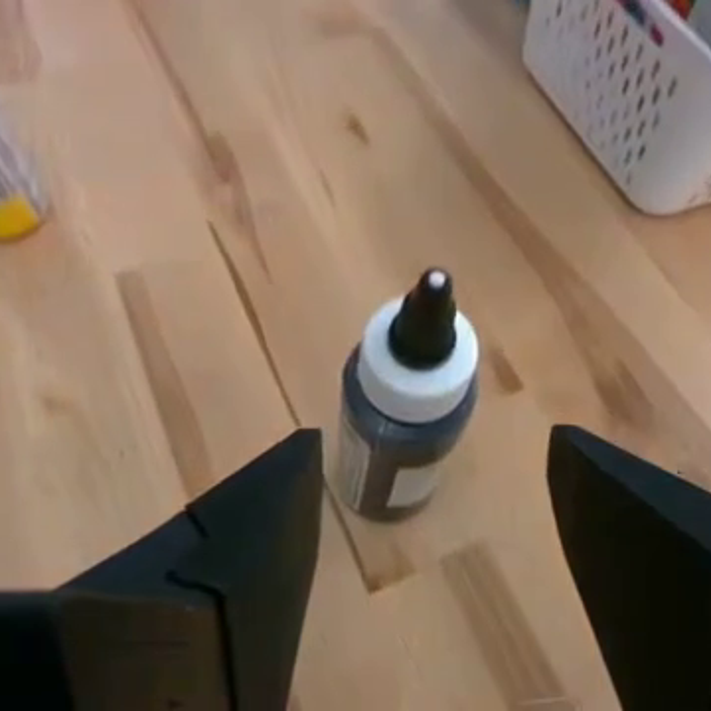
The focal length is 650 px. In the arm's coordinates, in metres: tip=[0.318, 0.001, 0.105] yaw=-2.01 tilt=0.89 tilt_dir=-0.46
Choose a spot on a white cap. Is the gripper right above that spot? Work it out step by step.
White cap: pixel (409, 403)
Going straight down, the gripper lands at: (411, 593)
Gap right in the picture: about -0.005 m
Gap up in the picture: about 0.025 m
Picture right, in the arm's axes = (cos(yaw), sin(yaw)) = (cos(-2.01), sin(-2.01)) = (-0.425, -0.905)
Picture up, in the arm's axes = (-sin(yaw), cos(yaw)) = (0.905, -0.425)
Move = gap right * picture right + gap up * picture up = -0.005 * (-0.425, -0.905) + 0.025 * (0.905, -0.425) = (0.025, -0.006) m
Target = tip + move = (0.318, 0.001) + (0.025, -0.006) = (0.343, -0.005) m
Distance to move = sqrt(0.025^2 + (-0.006)^2) = 0.026 m
Lined up (within 0.02 m)? 0.026 >= 0.02, so no
